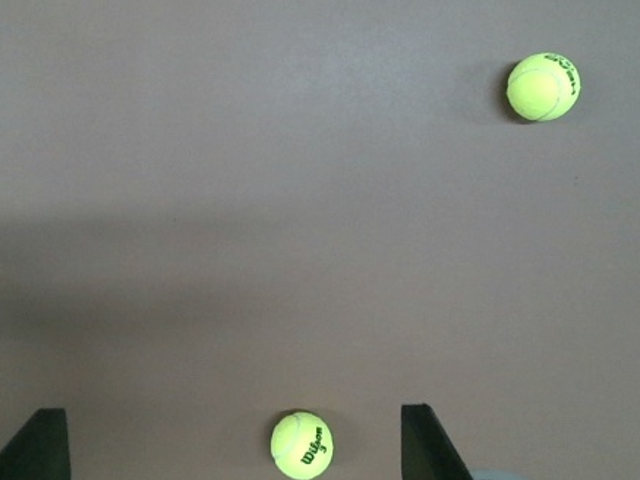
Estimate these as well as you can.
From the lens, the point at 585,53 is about 61.3 centimeters away.
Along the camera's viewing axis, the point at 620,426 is 70.4 centimeters out.
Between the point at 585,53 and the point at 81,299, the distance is 60.6 centimeters.
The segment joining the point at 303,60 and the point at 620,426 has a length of 56.1 centimeters.
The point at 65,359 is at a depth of 62.3 centimeters.
